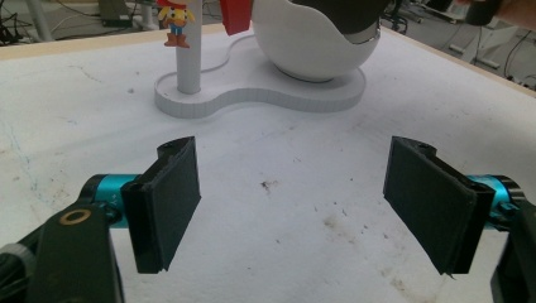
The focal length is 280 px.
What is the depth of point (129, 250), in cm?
13.8
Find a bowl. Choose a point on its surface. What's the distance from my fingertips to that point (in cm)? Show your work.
Where the fingertips would meet: at (291, 169), depth ~ 11.4 cm
Bowl: at (315, 43), depth ~ 24.4 cm
Ahead = object depth - fingertip depth = 24.4 - 11.4 = 13.0 cm
Right of the fingertips ~ 3.2 cm
Down from the fingertips ~ -10.4 cm
Straight-line distance = sqrt(ahead**2 + right**2 + down**2) = sqrt(13.0**2 + 3.2**2 + (-10.4)**2) = 17.0 cm
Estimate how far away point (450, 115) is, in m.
0.332
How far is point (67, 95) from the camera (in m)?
0.231
